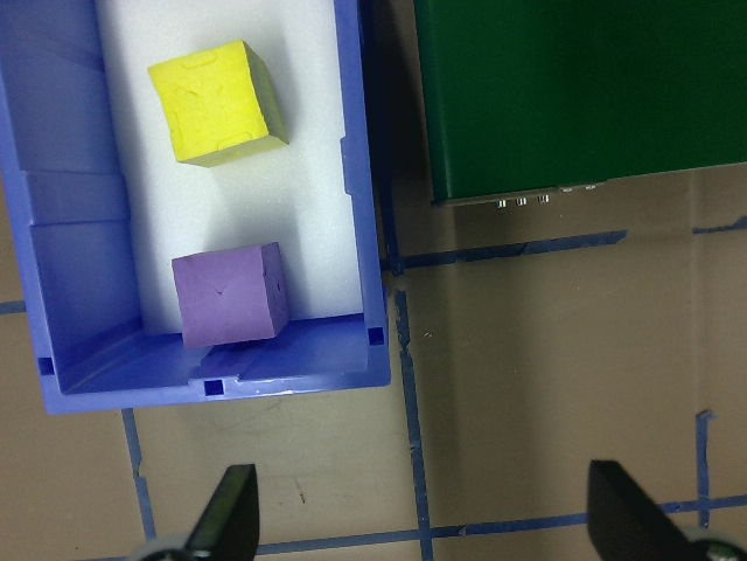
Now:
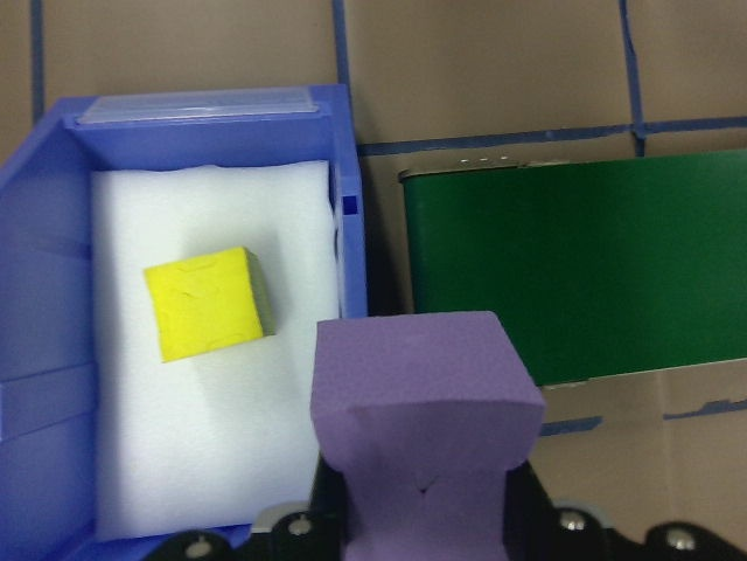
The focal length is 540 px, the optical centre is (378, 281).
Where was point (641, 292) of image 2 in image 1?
[674, 83]
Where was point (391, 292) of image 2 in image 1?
[408, 103]
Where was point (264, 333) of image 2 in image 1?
[271, 133]
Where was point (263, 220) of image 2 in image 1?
[270, 23]
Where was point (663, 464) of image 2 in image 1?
[688, 277]
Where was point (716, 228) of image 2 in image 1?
out of view
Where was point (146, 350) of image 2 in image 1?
[168, 162]
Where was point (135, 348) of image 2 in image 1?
[158, 161]
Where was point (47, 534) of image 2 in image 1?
[92, 319]
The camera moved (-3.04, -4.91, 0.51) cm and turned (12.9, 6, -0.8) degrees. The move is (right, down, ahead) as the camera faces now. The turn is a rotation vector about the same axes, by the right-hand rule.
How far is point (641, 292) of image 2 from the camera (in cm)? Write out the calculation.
Match in image 1: (674, 83)
Lens distortion: small
Corrected for the turn = (674, 83) rotated by (-12.9, -6, 0.8) degrees = (593, 222)
Disparity in y = 222 - 292 = -70 px
Pixels from centre = 222 - 281 = -59 px
Depth = (focal length * move down - pixels from centre * move ahead) / disparity = (540 * (-4.91) - (-59) * 0.51) / (-70) = (-2651.4 - (-30.09)) / (-70) = -2621.31 / (-70) = 37.4 cm
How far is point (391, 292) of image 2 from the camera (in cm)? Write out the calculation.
Match in image 1: (408, 103)
Lens distortion: small
Corrected for the turn = (408, 103) rotated by (-12.9, -6, 0.8) degrees = (353, 231)
Disparity in y = 231 - 292 = -61 px
Pixels from centre = 231 - 281 = -50 px
Depth = (focal length * move down - pixels from centre * move ahead) / disparity = (540 * (-4.91) - (-50) * 0.51) / (-61) = (-2651.4 - (-25.5)) / (-61) = -2625.9 / (-61) = 43.0 cm
